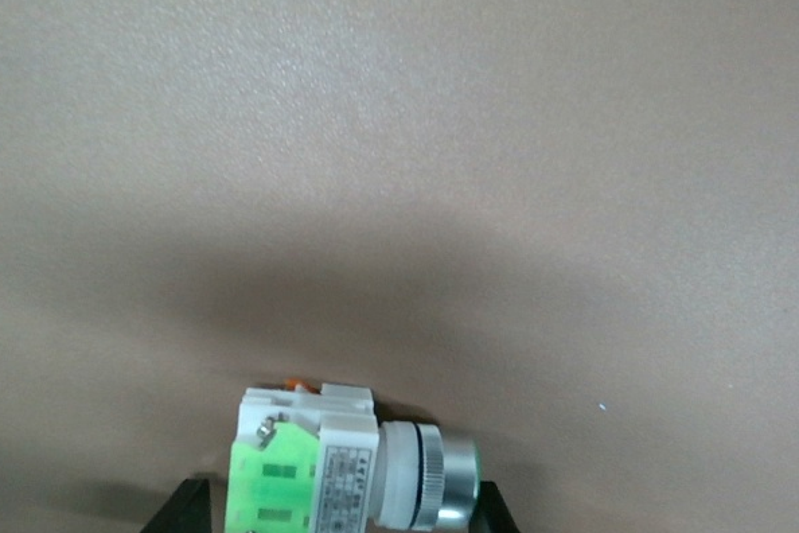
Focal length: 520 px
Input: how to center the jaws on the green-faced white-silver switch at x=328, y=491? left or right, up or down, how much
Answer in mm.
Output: left 0 mm, up 20 mm
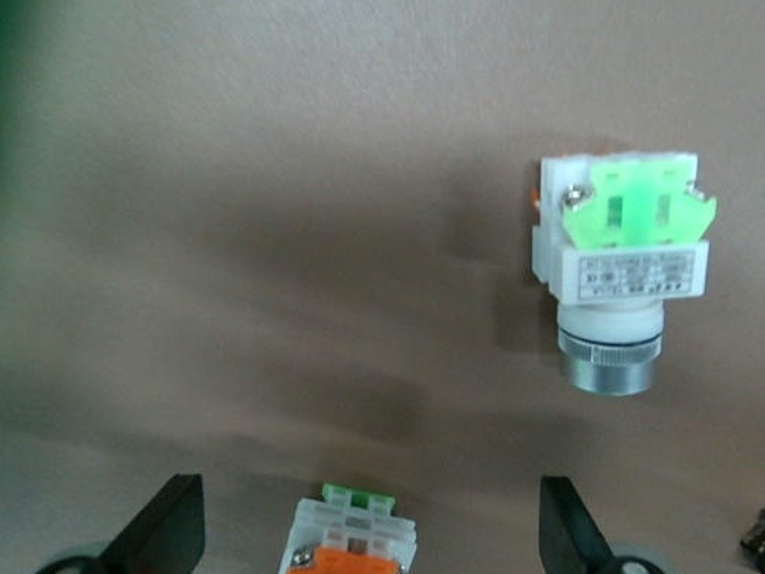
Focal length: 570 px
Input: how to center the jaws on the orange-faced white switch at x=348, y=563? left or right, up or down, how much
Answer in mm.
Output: left 8 mm, down 27 mm
